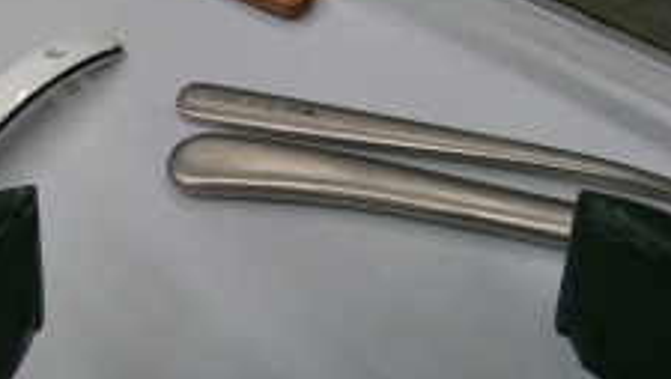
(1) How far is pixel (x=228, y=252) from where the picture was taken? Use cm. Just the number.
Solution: 14.7
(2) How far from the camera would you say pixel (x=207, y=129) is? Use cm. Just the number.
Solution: 16.8
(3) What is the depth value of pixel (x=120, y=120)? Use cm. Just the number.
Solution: 16.8
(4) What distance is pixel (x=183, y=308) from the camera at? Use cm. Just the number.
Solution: 13.8
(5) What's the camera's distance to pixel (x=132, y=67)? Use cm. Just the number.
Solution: 18.1
